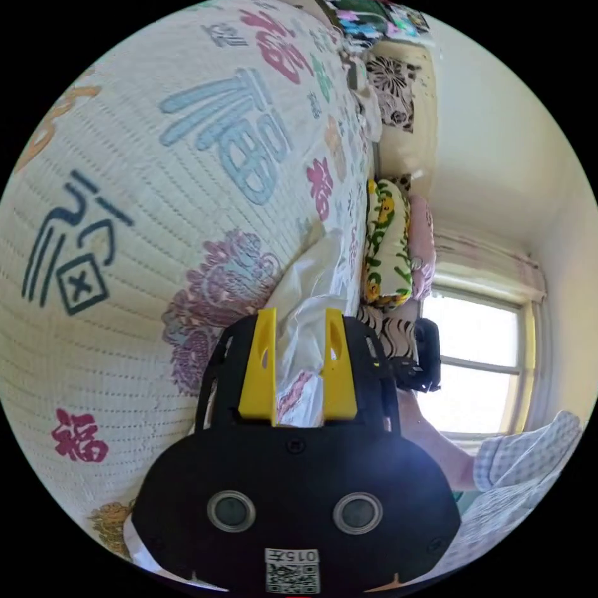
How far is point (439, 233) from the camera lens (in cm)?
159.0

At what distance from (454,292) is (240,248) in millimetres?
2303

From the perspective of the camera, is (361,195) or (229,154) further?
(361,195)

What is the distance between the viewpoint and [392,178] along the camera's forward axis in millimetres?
1356

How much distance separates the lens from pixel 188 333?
121mm

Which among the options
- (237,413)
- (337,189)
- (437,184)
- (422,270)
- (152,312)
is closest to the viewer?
(237,413)

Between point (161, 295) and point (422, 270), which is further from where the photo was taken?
point (422, 270)

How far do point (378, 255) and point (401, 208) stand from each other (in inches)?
16.19

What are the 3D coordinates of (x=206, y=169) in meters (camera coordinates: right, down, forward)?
(-0.072, -0.102, 0.107)

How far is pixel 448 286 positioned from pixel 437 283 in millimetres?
140

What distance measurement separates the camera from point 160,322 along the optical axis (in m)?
0.100

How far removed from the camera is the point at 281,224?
0.218 meters

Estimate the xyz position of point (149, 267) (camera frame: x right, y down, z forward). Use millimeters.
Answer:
(-94, -21, 89)

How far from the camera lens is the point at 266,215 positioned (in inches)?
7.32

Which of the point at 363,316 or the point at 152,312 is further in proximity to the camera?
the point at 363,316

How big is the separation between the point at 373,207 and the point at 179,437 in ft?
4.183

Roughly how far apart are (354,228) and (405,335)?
968mm

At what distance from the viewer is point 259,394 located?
0.217ft

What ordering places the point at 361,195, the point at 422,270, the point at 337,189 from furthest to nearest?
the point at 422,270 → the point at 361,195 → the point at 337,189

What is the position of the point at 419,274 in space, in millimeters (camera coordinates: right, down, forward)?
(880, -183, 1125)

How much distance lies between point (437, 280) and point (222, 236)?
86.12 inches

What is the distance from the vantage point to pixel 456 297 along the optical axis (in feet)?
5.057

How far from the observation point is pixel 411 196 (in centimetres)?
128.0
